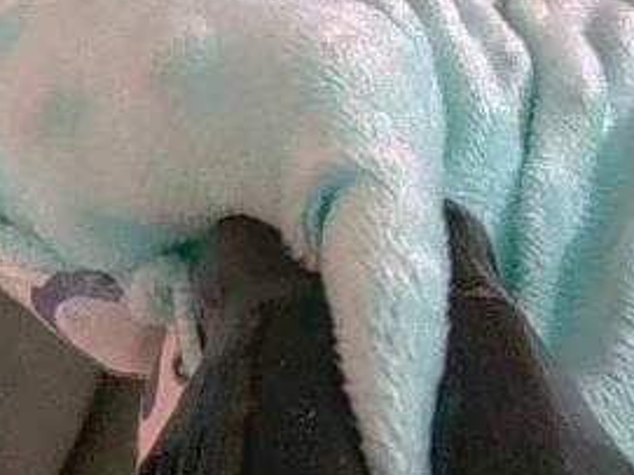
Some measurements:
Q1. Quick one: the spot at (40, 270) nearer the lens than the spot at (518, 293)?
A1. no

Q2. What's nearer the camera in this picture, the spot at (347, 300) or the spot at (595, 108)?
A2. the spot at (347, 300)

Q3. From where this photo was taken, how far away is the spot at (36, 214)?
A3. 12.0 cm

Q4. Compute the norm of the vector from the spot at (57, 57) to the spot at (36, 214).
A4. 2.0 cm

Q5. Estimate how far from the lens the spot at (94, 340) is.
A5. 13.6 cm

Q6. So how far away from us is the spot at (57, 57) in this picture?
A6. 11.7 cm

